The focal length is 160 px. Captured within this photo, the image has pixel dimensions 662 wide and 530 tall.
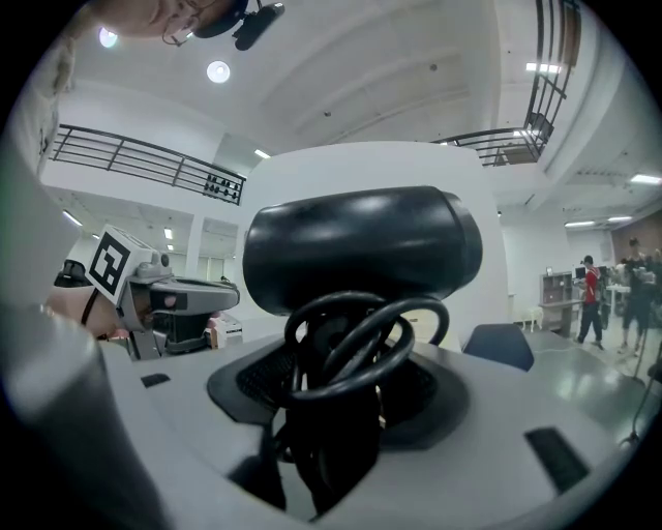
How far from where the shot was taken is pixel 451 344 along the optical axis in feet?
2.21

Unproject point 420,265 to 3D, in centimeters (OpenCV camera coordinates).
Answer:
(5.0, 0.2, 8.4)

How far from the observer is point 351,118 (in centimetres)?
331.9

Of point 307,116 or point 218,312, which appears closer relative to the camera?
point 218,312

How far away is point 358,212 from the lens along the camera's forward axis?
0.295ft

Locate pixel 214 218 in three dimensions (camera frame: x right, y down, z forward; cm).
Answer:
(-247.2, -88.9, 273.8)

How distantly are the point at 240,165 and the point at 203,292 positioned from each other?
17.509 ft

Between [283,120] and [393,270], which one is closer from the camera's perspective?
[393,270]

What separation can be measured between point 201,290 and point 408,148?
151.0 cm

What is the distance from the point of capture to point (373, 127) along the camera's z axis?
136.94 inches

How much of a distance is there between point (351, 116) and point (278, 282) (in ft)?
16.51

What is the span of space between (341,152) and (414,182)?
0.89 meters

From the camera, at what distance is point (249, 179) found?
3025 millimetres

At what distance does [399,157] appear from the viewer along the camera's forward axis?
107.3cm

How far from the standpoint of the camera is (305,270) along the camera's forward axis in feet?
0.30

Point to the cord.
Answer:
(357, 346)

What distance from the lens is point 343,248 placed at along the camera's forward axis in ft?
0.28

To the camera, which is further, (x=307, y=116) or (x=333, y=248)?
(x=307, y=116)
